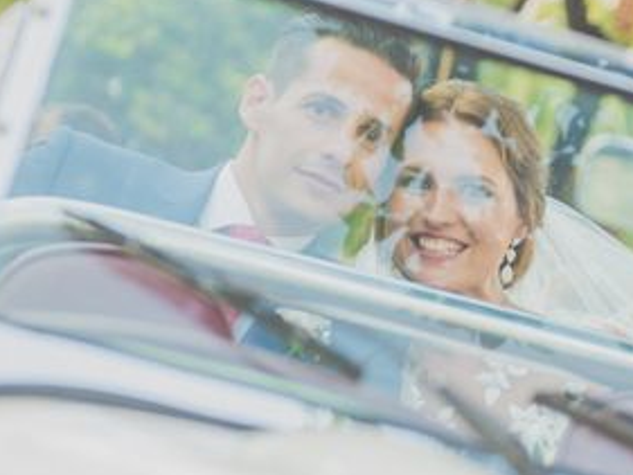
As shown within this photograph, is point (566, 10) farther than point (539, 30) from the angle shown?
Yes

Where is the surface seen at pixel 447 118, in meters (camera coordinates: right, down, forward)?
(0.20, -0.18, 3.28)

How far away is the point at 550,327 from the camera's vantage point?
11.2 feet

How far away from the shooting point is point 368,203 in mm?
3298

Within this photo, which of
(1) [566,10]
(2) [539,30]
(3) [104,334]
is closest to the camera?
(3) [104,334]

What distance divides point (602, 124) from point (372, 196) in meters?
0.40

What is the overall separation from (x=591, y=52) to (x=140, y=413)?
955mm

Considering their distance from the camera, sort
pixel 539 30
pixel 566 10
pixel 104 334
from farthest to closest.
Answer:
pixel 566 10
pixel 539 30
pixel 104 334

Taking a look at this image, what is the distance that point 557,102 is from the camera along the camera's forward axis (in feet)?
10.2

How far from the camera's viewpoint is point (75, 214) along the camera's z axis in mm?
2902

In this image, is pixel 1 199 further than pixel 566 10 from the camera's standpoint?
No

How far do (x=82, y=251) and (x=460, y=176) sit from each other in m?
0.92

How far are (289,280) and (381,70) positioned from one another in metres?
0.38

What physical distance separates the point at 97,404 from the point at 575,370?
1.09 metres

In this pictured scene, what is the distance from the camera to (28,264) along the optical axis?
104 inches

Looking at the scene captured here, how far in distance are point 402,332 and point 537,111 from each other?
43 cm

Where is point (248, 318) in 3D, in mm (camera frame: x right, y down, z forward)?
(-83, 100, 2631)

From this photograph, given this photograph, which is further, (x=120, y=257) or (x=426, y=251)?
(x=426, y=251)

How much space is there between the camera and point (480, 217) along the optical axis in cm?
344

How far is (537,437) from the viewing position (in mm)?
2805

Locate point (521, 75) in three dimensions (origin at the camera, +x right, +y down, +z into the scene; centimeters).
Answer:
(29, -23, 303)

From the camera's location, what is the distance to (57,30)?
8.59 feet

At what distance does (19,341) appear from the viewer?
246 cm
